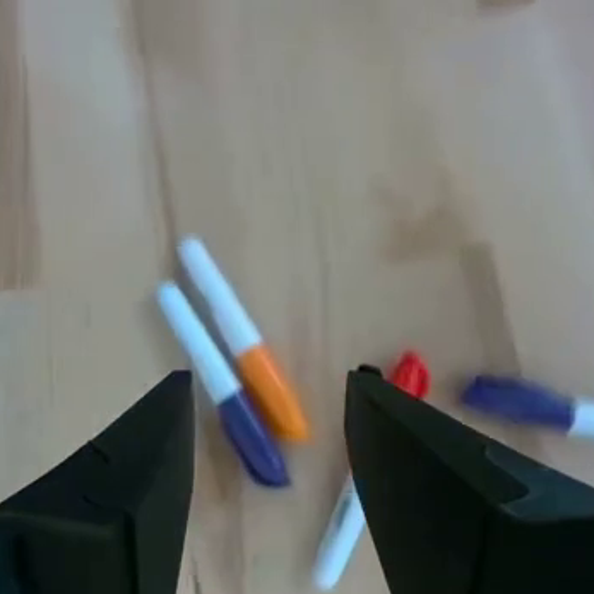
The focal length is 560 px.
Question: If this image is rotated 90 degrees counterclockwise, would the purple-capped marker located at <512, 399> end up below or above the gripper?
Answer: above

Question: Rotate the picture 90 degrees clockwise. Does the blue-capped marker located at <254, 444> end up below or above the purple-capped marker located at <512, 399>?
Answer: above

